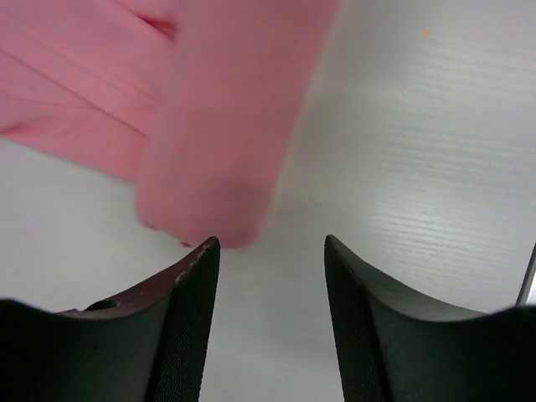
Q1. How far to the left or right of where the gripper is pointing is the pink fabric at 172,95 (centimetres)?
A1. left: 6.0

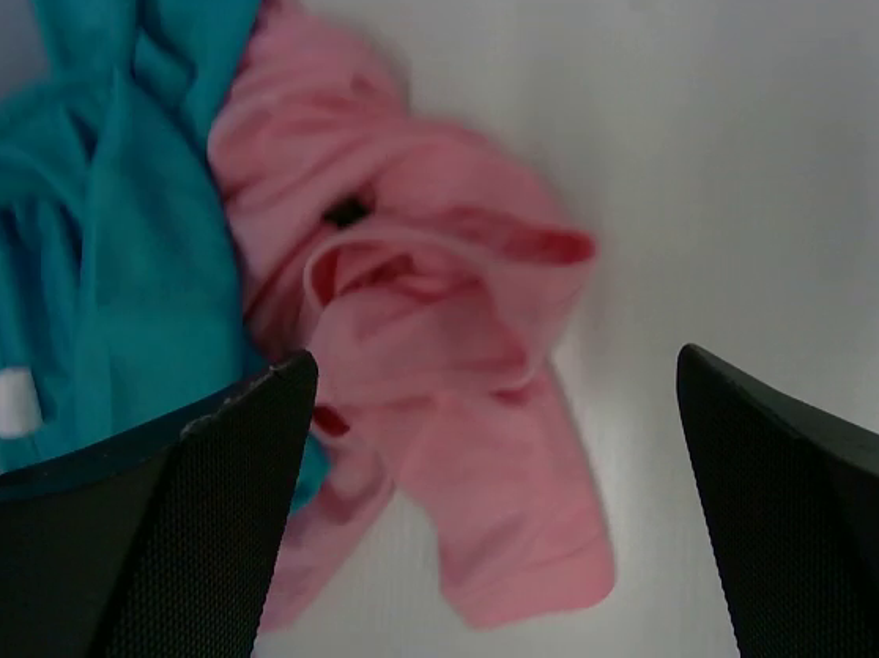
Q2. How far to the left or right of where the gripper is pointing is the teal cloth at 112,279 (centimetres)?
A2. left: 13.8

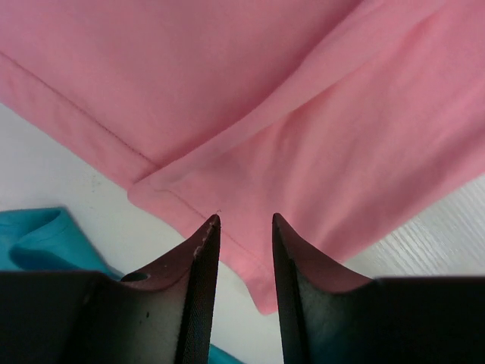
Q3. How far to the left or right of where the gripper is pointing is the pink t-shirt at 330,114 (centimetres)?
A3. right: 4.6

